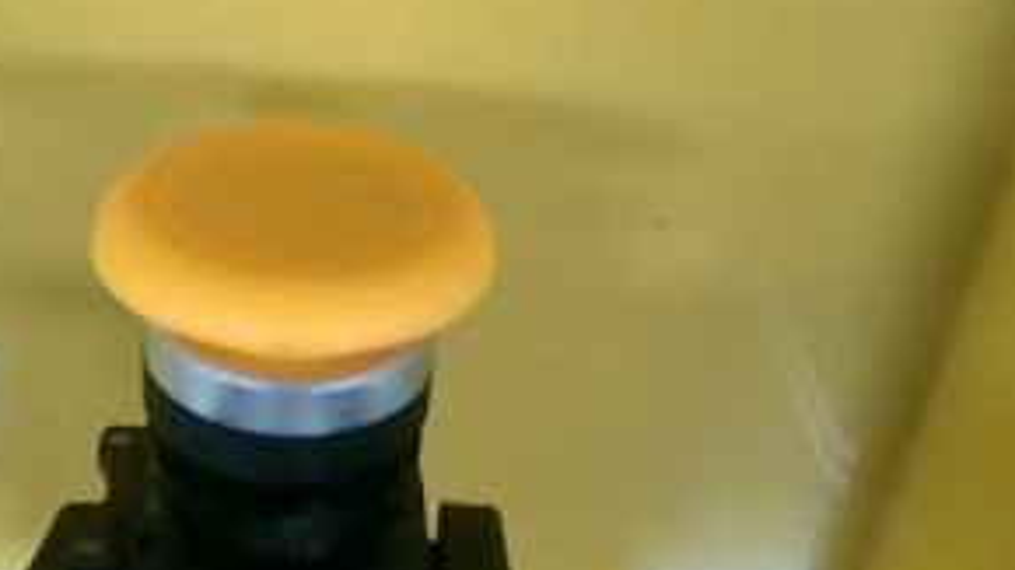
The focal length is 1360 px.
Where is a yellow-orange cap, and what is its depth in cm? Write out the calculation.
Position in the image: (302, 250)
Endpoints: (92, 251), (491, 251)
Size in the image = 491 − 92 = 399 px
Real size ≈ 3.6 cm
Distance = focal length × real size ÷ size in the image = 1360 × 3.6 ÷ 399 = 12.3 cm
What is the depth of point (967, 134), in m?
0.17
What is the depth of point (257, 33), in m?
0.16
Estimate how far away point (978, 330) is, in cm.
17.8
